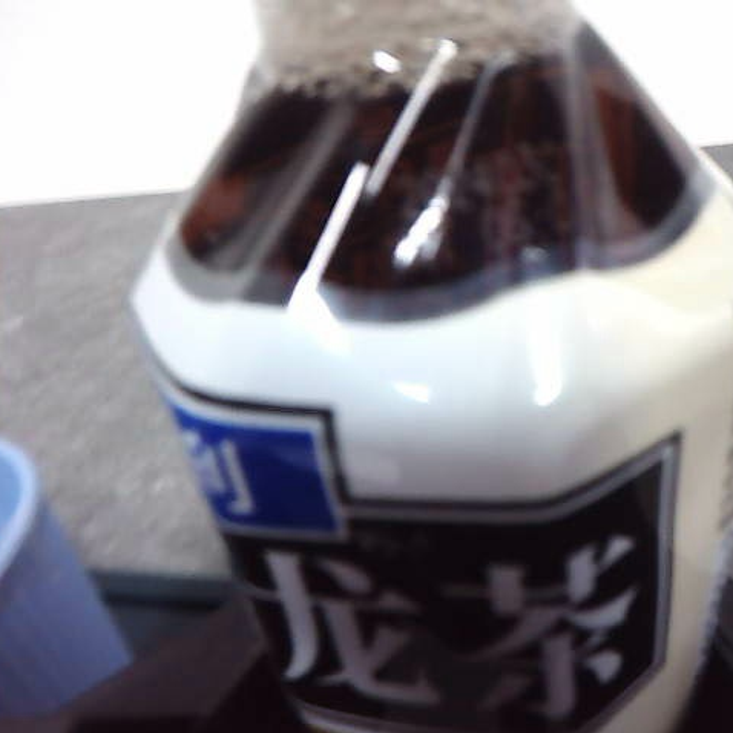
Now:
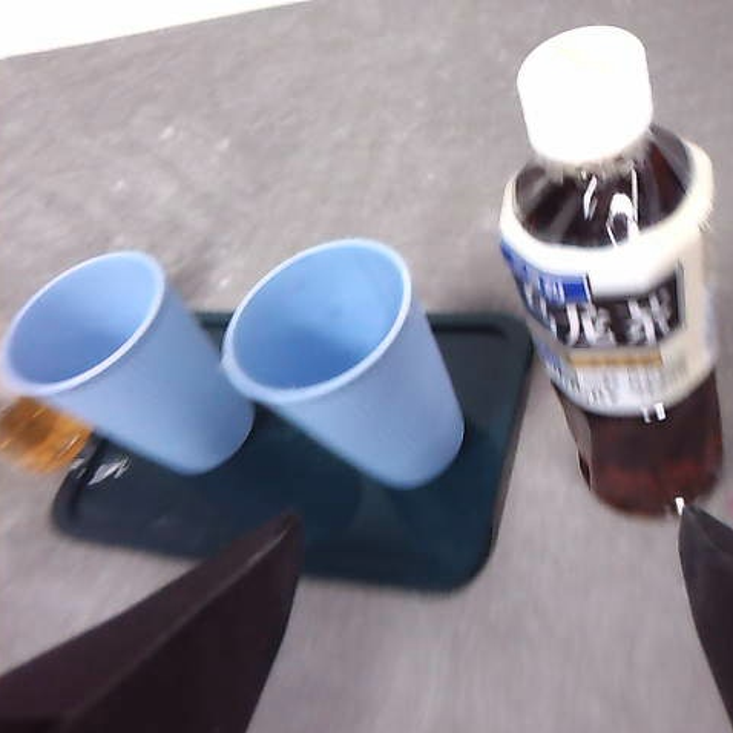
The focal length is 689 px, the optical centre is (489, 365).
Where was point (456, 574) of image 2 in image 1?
out of view
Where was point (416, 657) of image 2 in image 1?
out of view
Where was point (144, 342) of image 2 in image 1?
out of view
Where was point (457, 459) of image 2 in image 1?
out of view
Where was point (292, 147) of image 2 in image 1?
[99, 336]
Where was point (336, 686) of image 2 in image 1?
out of view
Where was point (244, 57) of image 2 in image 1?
[89, 240]
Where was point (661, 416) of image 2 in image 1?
out of view
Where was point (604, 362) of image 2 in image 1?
out of view
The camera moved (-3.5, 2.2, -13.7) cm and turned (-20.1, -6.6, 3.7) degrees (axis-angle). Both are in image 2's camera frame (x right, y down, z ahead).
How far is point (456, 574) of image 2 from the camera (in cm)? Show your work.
Match in image 1: out of view, so can't triangulate
Depth ≈ 31.4 cm
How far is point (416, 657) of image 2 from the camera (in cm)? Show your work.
Match in image 1: out of view, so can't triangulate
Depth ≈ 30.3 cm
